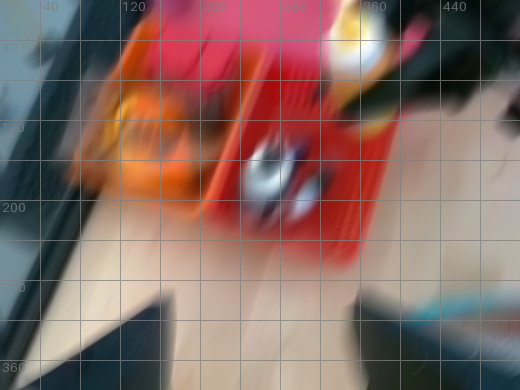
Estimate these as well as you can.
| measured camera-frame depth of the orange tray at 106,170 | 13.0 in |
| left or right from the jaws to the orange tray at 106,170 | left |
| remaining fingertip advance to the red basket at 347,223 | 8.7 in |
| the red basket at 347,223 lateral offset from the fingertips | right 3.5 in |
